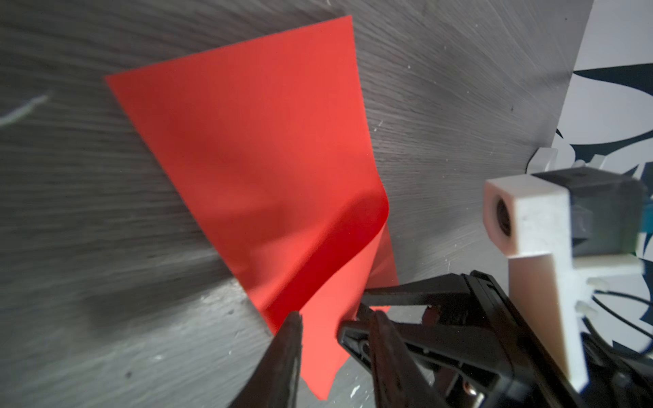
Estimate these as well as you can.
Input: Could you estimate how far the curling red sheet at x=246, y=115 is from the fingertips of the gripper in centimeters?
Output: 8.7 centimeters
